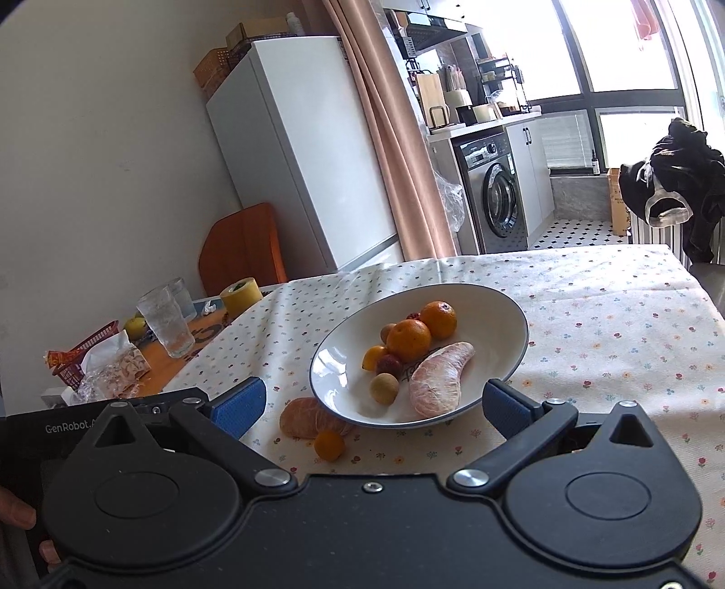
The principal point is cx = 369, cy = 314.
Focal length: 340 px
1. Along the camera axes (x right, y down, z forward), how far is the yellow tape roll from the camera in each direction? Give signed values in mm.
-251, -4, 601
